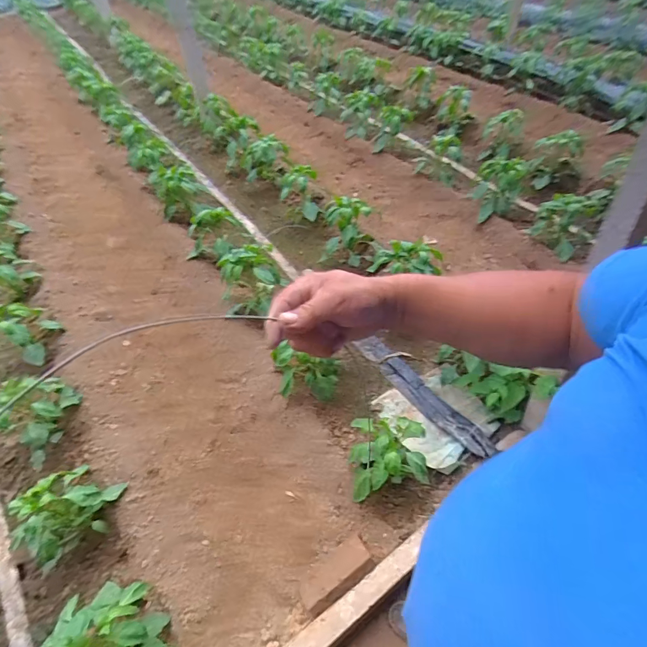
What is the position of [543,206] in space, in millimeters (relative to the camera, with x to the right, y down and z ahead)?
(1307, -692, 2372)

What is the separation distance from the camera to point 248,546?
1.333 metres

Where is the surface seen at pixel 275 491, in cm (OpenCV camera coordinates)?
(-17.3, 61.0, 144.8)

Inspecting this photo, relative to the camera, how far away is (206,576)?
1.267 metres

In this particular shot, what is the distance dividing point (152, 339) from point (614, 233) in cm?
179.0

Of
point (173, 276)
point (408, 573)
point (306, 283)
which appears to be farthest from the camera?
point (173, 276)

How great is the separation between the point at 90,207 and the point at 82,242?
1.254 feet

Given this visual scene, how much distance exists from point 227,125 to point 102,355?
162.9 centimetres

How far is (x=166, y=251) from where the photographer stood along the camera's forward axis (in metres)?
2.227

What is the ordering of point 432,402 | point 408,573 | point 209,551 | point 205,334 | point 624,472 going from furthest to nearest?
point 205,334 → point 432,402 → point 209,551 → point 408,573 → point 624,472

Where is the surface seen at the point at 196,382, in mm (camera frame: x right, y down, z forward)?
(-558, 260, 1755)

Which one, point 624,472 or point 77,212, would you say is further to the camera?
point 77,212

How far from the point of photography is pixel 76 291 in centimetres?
201.5

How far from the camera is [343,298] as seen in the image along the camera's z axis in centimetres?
40.4

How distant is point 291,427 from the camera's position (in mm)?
1559

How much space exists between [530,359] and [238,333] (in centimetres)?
150.6

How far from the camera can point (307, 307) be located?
1.327ft

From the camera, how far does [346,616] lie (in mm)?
1083

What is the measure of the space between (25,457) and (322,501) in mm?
1194

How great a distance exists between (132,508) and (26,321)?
1.042m

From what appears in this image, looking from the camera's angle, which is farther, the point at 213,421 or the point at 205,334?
the point at 205,334

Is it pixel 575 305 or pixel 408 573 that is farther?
pixel 408 573

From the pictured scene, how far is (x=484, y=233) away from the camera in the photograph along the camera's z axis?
96.82 inches
